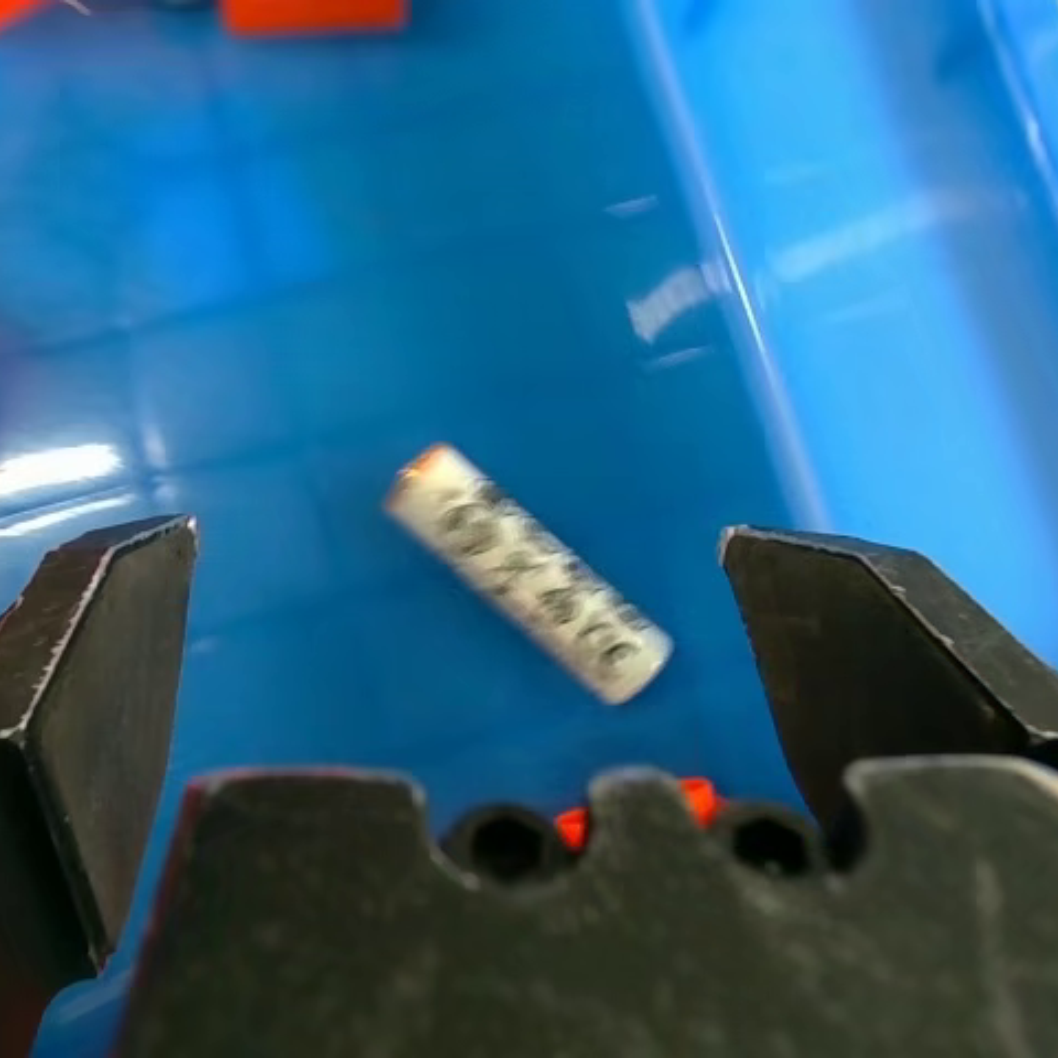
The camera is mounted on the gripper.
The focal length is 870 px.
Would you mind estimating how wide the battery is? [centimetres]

1.5

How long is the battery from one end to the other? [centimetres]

5.5

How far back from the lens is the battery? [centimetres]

14.5

